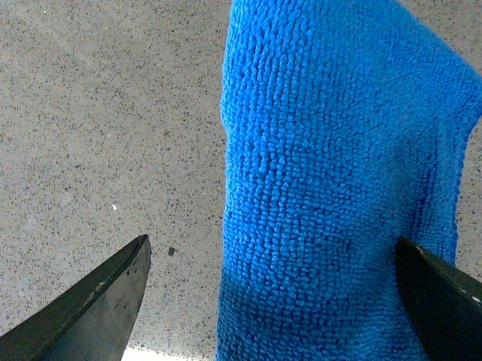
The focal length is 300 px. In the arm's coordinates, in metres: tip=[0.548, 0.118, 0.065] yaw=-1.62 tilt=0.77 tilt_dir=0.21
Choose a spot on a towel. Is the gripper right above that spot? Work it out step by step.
Towel: at (331, 150)
Spot straight below the gripper: (267, 248)
Offset right in the image ≈ 0.021 m
Offset up in the image ≈ 0.026 m
Image right, in the arm's axes = (cos(yaw), sin(yaw)) = (cos(-1.62), sin(-1.62)) = (-0.049, -0.999)
Image up, in the arm's axes = (-sin(yaw), cos(yaw)) = (0.999, -0.049)
Move = offset right × image right + offset up × image up = 0.021 × (-0.049, -0.999) + 0.026 × (0.999, -0.049) = (0.025, -0.022) m
New position = tip + move = (0.548, 0.118) + (0.025, -0.022) = (0.573, 0.096) m
Distance to move = √(0.025² + (-0.022)²) = 0.033 m
Lined up (within 0.02 m)? 0.033 ≥ 0.02, so no
